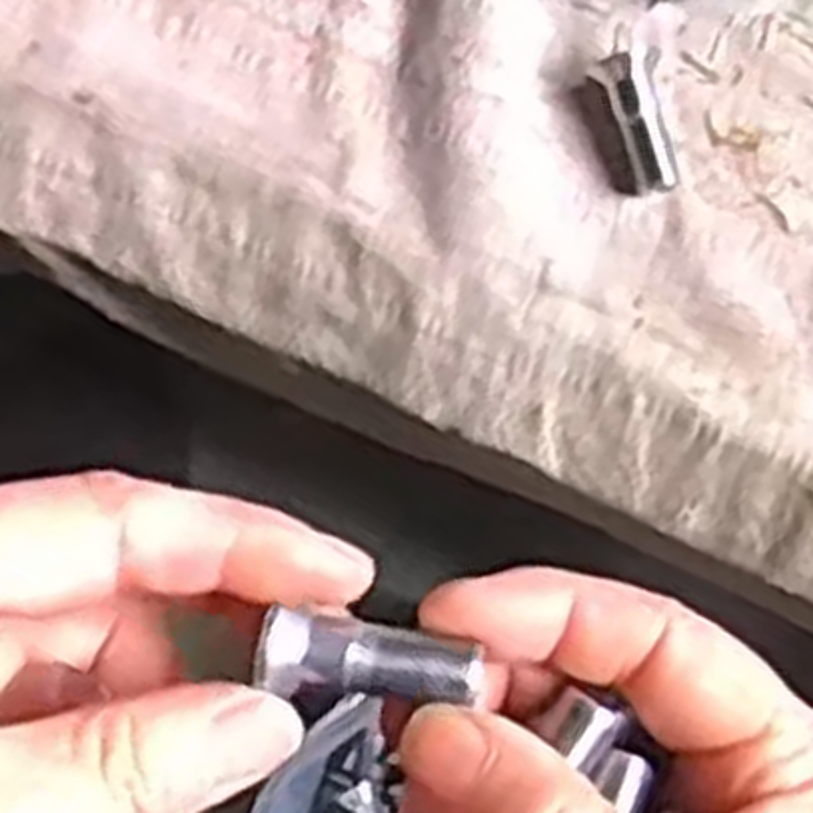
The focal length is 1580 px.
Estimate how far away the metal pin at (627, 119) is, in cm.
39.2
